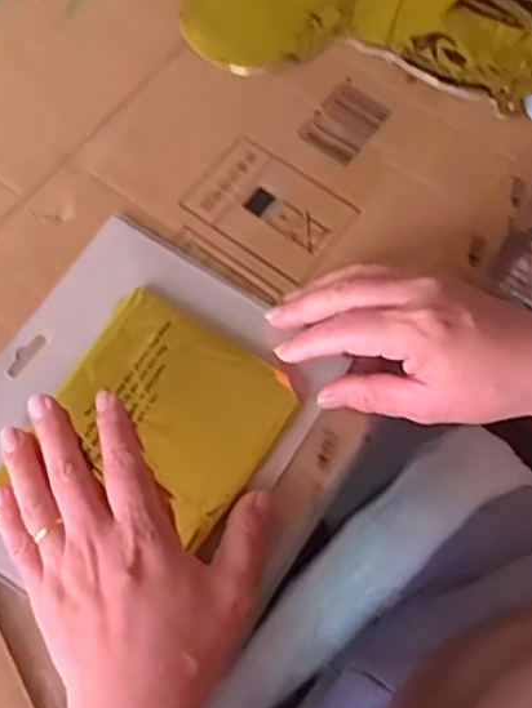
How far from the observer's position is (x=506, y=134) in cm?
48.2

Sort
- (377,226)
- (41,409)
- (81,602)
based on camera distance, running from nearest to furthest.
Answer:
(81,602) → (41,409) → (377,226)

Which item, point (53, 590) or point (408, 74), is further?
point (408, 74)

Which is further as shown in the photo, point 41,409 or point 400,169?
point 400,169

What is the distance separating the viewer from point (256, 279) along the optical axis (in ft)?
1.41

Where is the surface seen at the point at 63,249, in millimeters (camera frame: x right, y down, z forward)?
(-119, -62, 430)

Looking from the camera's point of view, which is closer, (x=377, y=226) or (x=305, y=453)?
(x=305, y=453)

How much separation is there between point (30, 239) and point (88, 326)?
0.231 ft

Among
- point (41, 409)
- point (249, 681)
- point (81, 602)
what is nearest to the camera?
point (81, 602)

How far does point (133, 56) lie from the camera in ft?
1.61

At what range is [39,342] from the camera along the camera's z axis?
16.05 inches

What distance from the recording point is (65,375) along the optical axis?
1.297 feet

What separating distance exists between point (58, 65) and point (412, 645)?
1.447 ft

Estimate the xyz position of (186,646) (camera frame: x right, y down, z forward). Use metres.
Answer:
(-0.034, 0.126, 0.318)

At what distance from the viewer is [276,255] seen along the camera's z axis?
43.9cm

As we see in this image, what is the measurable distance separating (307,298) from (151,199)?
123mm

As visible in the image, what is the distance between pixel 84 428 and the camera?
387 millimetres

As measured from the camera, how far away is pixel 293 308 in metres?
0.40

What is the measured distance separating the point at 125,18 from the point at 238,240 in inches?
7.57

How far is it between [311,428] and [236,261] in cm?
11.0

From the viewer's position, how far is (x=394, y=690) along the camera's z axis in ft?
1.45

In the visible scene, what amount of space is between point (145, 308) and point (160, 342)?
0.87 inches

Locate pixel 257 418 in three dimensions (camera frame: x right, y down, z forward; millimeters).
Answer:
(-5, 34, 392)
